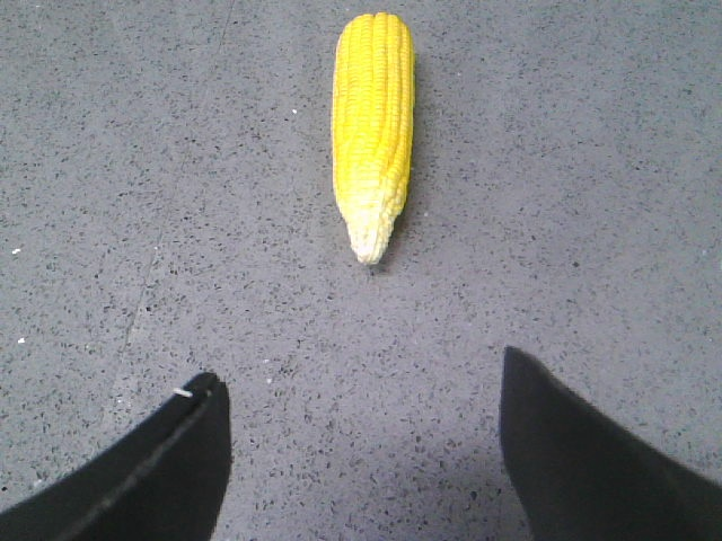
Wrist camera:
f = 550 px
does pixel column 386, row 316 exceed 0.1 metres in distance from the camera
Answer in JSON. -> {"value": true}
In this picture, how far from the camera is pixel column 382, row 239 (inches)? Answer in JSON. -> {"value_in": 11.5}
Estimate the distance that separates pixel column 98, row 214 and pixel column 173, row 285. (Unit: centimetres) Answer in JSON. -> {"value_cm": 7.0}
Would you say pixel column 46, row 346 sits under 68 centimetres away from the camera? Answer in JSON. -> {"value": true}
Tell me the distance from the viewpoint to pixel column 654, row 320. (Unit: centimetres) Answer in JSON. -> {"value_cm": 29.2}
